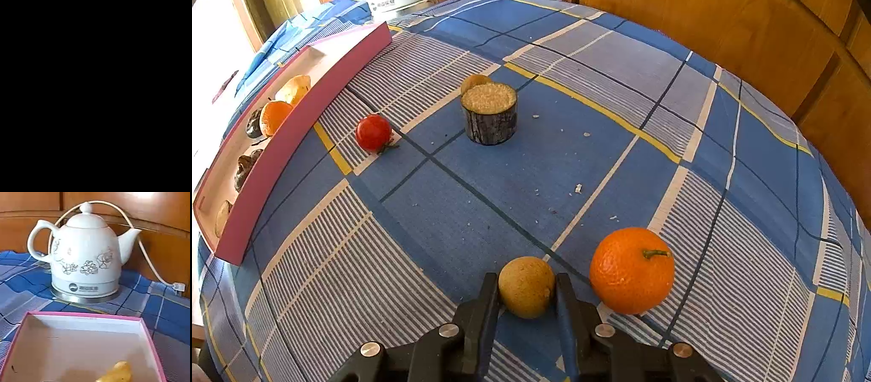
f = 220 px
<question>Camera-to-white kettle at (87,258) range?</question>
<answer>~399mm.</answer>
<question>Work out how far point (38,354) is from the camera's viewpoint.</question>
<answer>~276mm.</answer>
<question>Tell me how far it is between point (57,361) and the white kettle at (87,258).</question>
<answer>~202mm.</answer>
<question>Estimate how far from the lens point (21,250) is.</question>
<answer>~698mm.</answer>
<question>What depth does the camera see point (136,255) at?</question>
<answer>~576mm.</answer>
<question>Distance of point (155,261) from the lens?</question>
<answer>~560mm.</answer>
